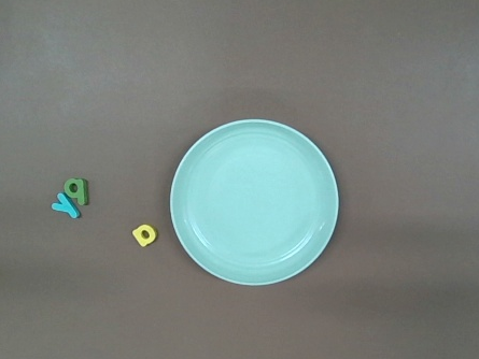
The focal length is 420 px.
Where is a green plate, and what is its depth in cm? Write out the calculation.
Position in the image: (254, 202)
Opposite edges: (170, 202), (339, 202)
Size in pixels = 339 - 170 = 169 px
Physical size ≈ 20.0 cm
Depth = focal length · physical size / size in pixels = 420 · 20.0 / 169 = 49.7 cm
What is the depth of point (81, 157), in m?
0.507
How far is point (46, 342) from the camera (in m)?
0.562
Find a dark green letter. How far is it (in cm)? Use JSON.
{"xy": [76, 190], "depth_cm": 51.0}
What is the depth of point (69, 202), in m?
0.513
